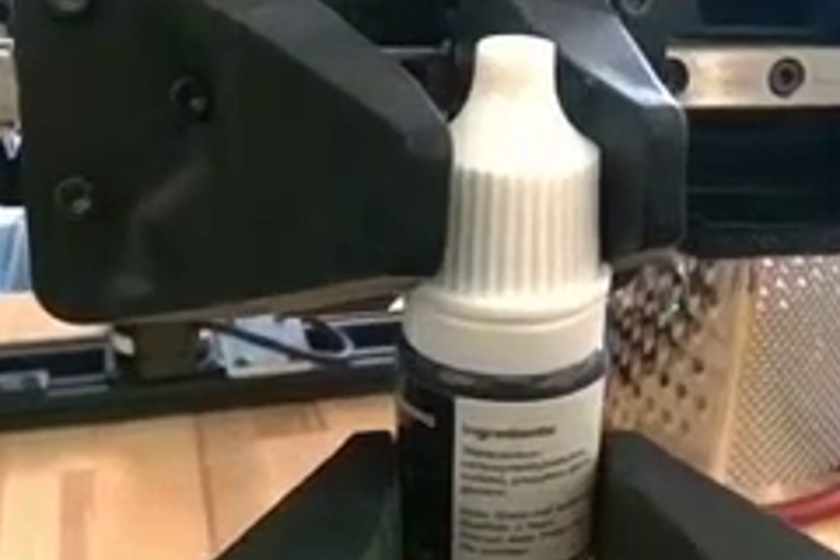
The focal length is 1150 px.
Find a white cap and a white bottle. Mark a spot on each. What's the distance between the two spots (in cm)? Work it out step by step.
White cap: pixel (505, 320), depth: about 9.1 cm
White bottle: pixel (498, 432), depth: about 9.4 cm
Difference in the image plane: about 0.9 cm
Depth difference = 9.4 - 9.1 = 0.3 cm
Total distance = sqrt(difference in the image plane^2 + depth difference^2) = sqrt(0.9^2 + 0.3^2) = 0.9 cm
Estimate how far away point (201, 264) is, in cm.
12.2
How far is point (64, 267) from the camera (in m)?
0.140
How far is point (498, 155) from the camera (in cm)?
8.5
